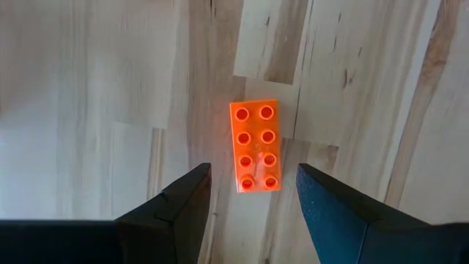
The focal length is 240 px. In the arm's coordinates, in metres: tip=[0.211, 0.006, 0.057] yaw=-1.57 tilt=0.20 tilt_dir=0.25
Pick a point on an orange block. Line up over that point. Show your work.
Orange block: pixel (254, 114)
Spot straight below the gripper: (255, 150)
Offset right in the image ≈ 0.000 m
Offset up in the image ≈ 0.025 m
Image right, in the arm's axes = (cos(yaw), sin(yaw)) = (cos(-1.57), sin(-1.57)) = (0.001, -1.000)
Image up, in the arm's axes = (-sin(yaw), cos(yaw)) = (1.000, 0.001)
Move = offset right × image right + offset up × image up = 0.000 × (0.001, -1.000) + 0.025 × (1.000, 0.001) = (0.025, 0.000) m
Target = tip + move = (0.211, 0.006) + (0.025, 0.000) = (0.236, 0.006) m
Distance to move = √(0.025² + 0.000²) = 0.025 m
Lined up to begin with (within 0.02 m)? 0.025 ≥ 0.02, so no
